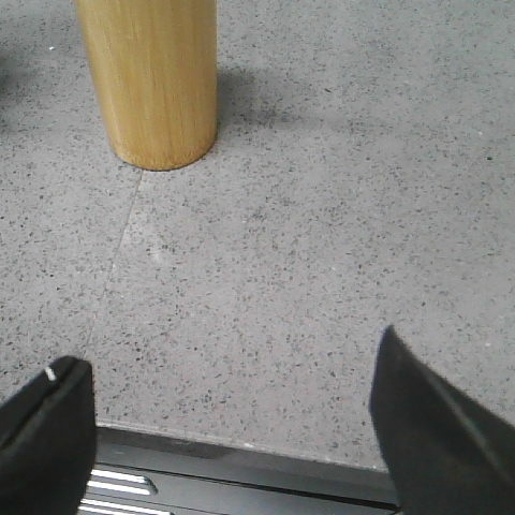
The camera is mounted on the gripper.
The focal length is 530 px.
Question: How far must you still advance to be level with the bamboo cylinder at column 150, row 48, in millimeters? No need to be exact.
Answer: 209 mm

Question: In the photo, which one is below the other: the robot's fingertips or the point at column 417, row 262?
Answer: the robot's fingertips

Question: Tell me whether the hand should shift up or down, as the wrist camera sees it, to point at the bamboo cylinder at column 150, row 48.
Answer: up

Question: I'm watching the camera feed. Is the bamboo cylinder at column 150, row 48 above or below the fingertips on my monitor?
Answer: above

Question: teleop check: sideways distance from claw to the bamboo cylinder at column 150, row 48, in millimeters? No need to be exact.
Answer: left by 42 mm

